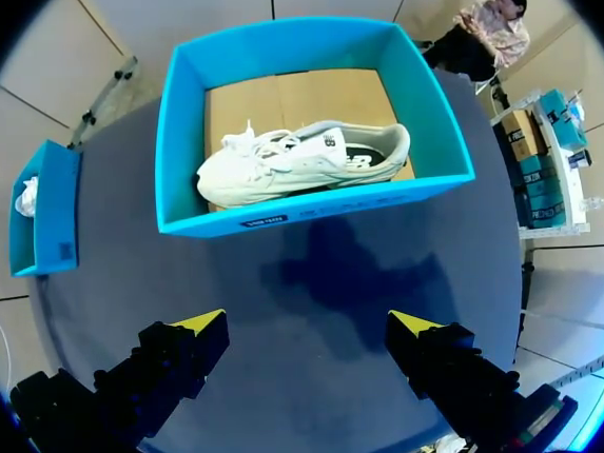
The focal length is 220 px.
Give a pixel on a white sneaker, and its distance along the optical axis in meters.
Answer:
(298,163), 0.237 meters

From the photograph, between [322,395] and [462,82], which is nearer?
[322,395]

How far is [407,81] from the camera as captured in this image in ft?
0.927

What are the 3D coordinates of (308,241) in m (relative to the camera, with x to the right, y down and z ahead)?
(0.010, 0.023, 0.338)

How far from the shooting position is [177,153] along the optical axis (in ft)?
0.802

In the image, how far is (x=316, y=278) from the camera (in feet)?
1.093

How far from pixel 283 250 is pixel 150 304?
27.6 cm

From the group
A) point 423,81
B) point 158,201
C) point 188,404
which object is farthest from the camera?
point 188,404

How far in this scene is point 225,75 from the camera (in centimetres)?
32.7

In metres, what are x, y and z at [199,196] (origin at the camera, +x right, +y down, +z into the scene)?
(-0.154, -0.046, 0.308)

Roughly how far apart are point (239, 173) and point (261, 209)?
0.092m

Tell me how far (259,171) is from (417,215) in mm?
269

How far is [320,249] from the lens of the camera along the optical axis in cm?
33.7

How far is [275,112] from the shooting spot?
35.3cm

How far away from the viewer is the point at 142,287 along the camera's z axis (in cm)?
32.5

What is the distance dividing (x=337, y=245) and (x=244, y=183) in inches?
6.64

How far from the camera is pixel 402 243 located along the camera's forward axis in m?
0.340

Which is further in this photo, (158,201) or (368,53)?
(368,53)
